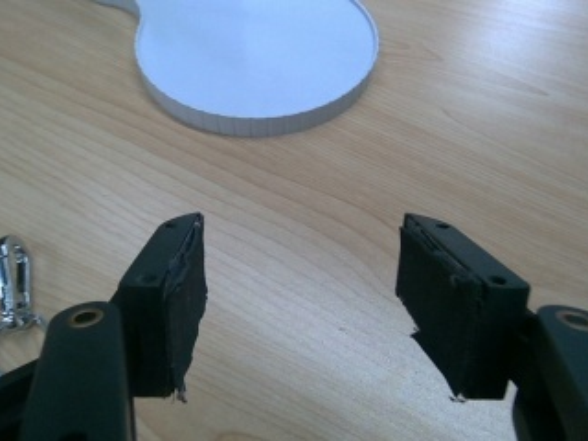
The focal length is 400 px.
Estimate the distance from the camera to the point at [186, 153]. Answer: Roughly 9.4 inches from the viewpoint.
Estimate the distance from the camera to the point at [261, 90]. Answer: Roughly 9.8 inches from the viewpoint.
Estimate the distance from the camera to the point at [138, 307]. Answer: Roughly 2.7 inches from the viewpoint.
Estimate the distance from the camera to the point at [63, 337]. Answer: Roughly 2.4 inches from the viewpoint.
